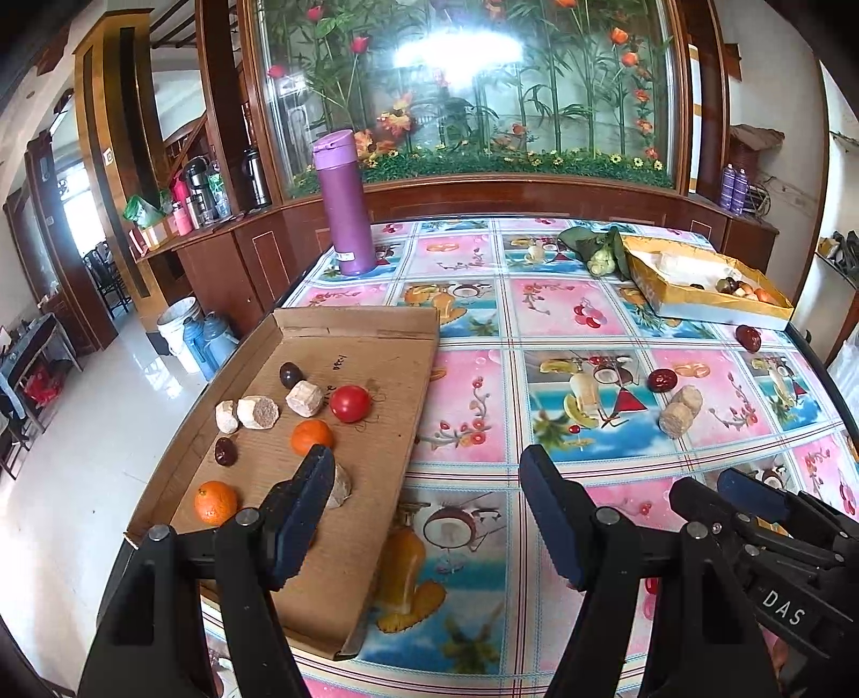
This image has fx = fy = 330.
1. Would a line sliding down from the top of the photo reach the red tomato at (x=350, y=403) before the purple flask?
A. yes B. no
B
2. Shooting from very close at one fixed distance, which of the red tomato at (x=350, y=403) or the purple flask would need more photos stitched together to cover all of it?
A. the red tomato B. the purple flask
B
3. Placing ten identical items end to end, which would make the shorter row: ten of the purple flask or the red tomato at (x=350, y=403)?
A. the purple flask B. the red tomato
B
